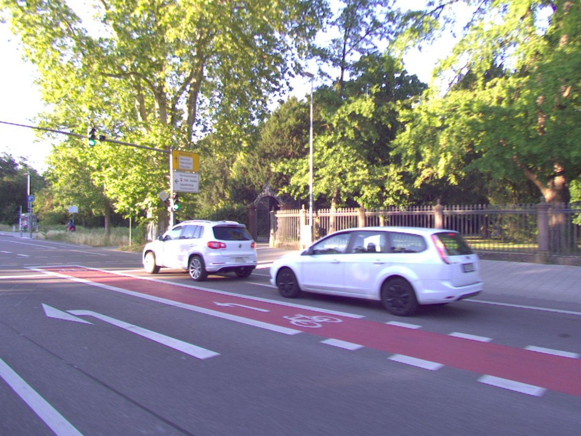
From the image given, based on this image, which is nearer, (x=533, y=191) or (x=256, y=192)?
(x=533, y=191)

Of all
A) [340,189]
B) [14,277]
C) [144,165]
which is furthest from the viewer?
[144,165]

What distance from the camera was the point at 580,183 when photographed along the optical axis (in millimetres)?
14031

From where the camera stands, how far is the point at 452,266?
648cm

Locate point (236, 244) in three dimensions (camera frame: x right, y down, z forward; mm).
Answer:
(-1483, 695, 11475)

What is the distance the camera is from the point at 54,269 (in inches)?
575

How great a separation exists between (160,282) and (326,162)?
12.8 m

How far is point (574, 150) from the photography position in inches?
495

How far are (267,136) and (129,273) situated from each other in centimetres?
3170

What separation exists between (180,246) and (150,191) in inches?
487

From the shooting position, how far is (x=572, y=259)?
13.0 m

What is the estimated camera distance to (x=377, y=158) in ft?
109

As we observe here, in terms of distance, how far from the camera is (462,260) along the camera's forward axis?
668 centimetres

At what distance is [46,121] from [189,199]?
12502 millimetres

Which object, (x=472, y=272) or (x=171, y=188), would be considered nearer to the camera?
(x=472, y=272)

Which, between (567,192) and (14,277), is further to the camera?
(567,192)

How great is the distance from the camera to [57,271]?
14016 millimetres

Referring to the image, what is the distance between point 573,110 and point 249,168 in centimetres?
3448

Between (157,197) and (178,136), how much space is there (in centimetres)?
422

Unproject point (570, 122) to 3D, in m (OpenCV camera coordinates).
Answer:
(9.29, -3.06, 13.48)

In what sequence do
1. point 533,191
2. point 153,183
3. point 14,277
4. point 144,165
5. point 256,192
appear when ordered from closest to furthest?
point 14,277
point 153,183
point 144,165
point 533,191
point 256,192

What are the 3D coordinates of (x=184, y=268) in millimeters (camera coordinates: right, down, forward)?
(-2971, 1370, 11829)

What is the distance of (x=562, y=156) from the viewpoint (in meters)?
14.5
